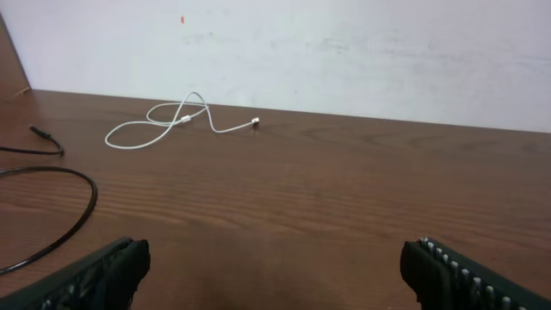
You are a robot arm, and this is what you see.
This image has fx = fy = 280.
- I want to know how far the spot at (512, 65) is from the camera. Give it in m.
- The depth is 0.542 metres.
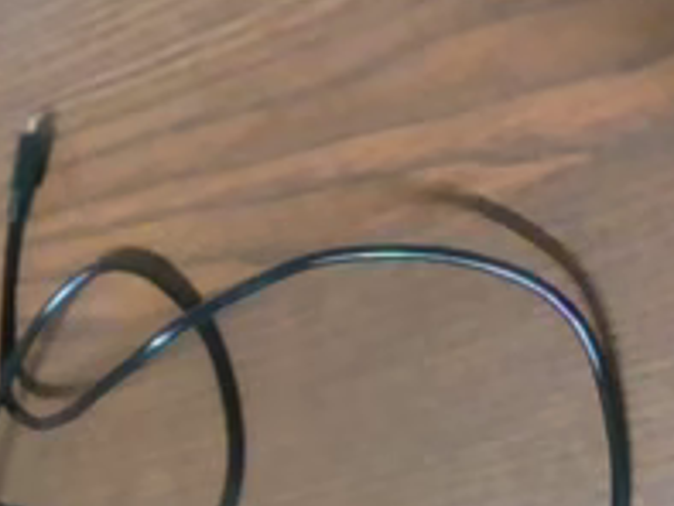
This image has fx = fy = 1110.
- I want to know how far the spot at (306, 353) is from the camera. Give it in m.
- The depth is 0.338 metres.
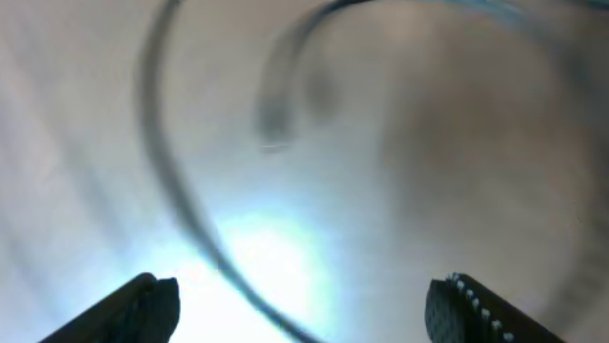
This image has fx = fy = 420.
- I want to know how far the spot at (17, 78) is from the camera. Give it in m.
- The depth is 0.250 metres.
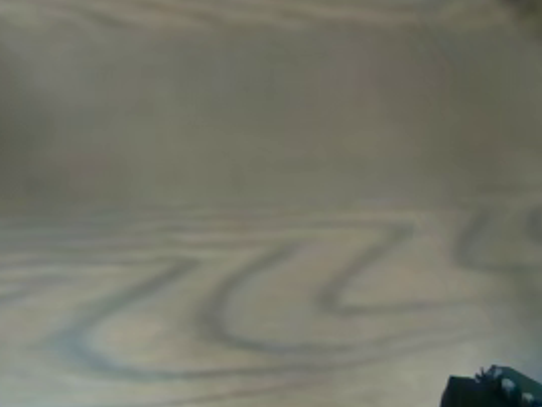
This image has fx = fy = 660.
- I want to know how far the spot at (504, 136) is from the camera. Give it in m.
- The depth is 0.635 metres.
